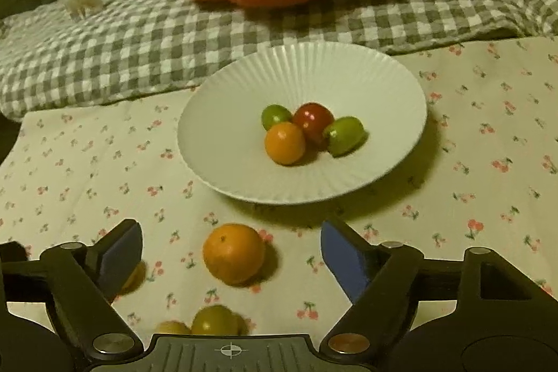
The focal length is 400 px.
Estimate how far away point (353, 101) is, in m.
0.352
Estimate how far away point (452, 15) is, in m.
0.381
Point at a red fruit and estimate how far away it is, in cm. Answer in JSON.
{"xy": [313, 118], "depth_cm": 31.7}
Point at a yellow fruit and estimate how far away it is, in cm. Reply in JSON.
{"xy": [215, 319], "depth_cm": 21.7}
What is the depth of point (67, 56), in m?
0.537
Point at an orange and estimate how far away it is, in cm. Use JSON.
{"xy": [233, 251], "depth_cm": 24.5}
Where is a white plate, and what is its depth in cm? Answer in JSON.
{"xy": [352, 79], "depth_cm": 36.2}
